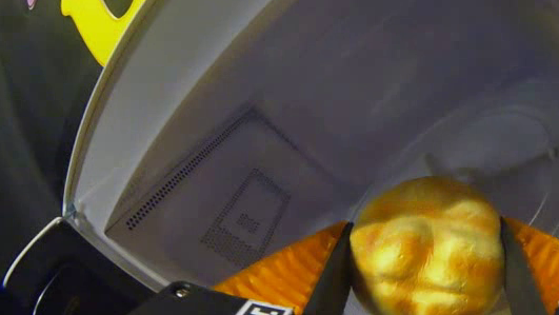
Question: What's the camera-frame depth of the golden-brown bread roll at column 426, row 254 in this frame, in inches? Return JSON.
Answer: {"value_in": 4.4}

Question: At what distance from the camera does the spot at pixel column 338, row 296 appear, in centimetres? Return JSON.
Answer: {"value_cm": 11.7}

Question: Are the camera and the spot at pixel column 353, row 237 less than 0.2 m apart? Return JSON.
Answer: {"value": true}

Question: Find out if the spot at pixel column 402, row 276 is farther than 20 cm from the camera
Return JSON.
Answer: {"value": false}

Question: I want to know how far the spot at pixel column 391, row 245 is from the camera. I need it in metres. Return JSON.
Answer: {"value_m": 0.115}

